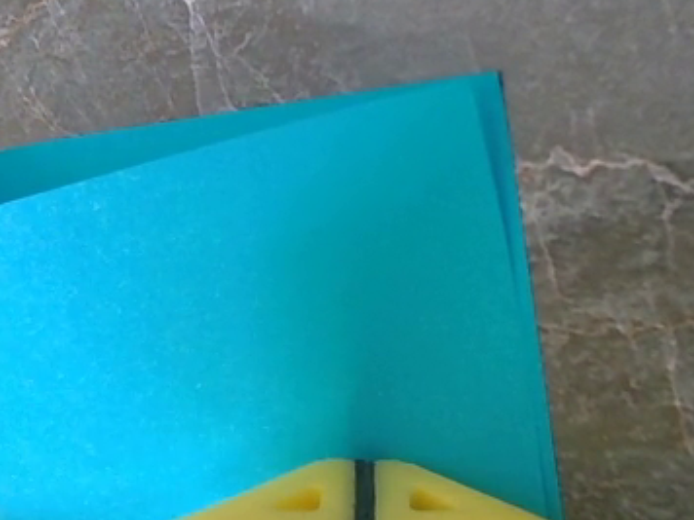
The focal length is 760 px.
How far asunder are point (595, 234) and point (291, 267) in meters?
0.032

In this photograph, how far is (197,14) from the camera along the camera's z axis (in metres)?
0.089

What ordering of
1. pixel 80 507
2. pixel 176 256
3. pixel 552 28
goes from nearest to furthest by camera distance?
pixel 552 28
pixel 176 256
pixel 80 507

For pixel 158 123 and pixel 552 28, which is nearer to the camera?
pixel 552 28

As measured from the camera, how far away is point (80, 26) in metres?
0.101

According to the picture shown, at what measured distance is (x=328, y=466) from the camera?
0.087 m

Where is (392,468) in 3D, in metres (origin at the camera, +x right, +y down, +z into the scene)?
(0.005, 0.023, 0.087)

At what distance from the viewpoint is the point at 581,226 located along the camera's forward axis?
0.230 ft

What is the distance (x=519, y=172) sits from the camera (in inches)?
2.83

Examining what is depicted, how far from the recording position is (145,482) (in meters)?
0.106

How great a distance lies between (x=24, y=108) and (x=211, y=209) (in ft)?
0.156

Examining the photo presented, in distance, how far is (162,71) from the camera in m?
0.095

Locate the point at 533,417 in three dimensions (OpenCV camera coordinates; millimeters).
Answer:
(19, 16, 79)

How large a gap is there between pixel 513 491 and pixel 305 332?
2.9cm

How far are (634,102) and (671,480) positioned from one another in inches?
1.43

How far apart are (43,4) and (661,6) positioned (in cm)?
8.2

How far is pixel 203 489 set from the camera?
102 mm

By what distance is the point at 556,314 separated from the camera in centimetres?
7.4

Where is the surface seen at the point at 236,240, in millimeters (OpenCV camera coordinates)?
(-12, -2, 85)

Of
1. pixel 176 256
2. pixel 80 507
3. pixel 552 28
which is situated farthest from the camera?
pixel 80 507

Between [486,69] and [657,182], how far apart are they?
1.9 cm

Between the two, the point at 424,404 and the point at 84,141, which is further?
the point at 84,141
